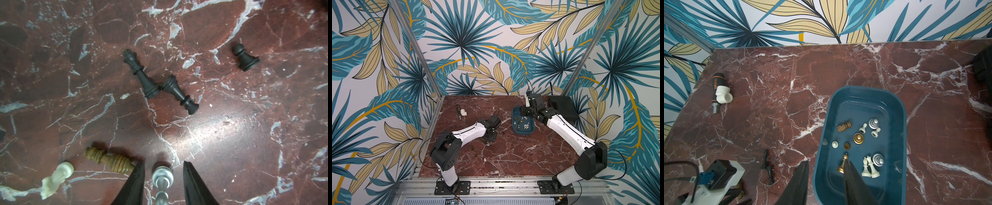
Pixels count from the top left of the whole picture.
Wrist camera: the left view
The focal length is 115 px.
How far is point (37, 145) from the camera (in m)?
0.136
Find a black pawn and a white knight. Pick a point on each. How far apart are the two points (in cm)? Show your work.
Black pawn: at (245, 57), depth ≈ 10.4 cm
White knight: at (57, 177), depth ≈ 12.5 cm
Offset across the image ≈ 22.3 cm
Depth offset = 12.5 - 10.4 = 2.1 cm
Total distance = √(offset across the image² + depth offset²) = √(22.3² + 2.1²) = 22.4 cm
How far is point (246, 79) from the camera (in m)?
0.117
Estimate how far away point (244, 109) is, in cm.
12.3
